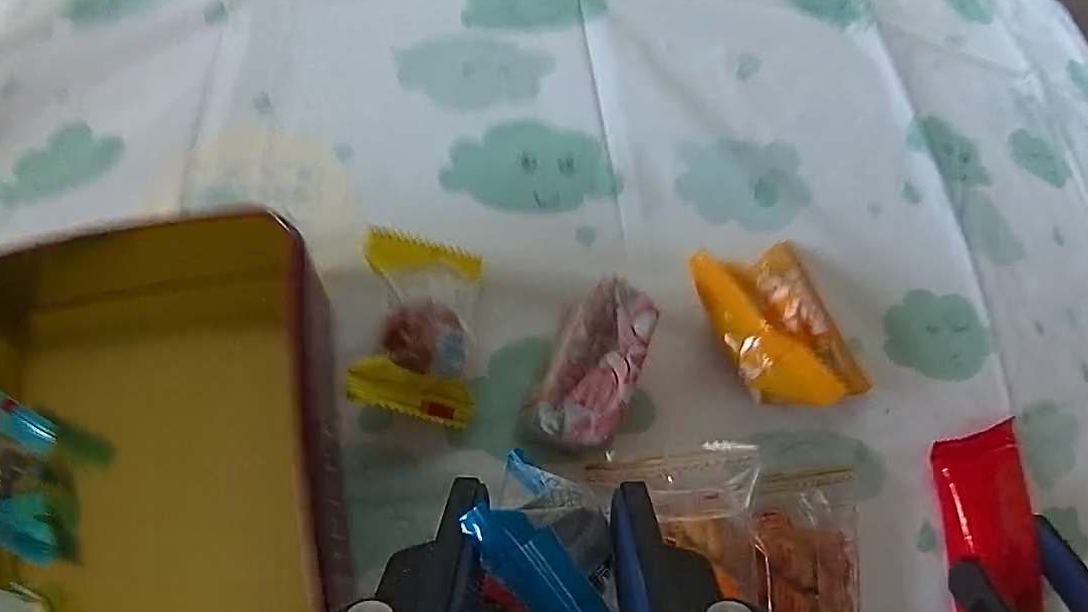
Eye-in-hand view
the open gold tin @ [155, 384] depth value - 18.6cm
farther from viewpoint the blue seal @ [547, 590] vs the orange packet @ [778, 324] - The orange packet
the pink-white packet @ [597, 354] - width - 2.7cm
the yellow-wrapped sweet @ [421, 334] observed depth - 18.3cm
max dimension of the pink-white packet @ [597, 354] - 5.4cm
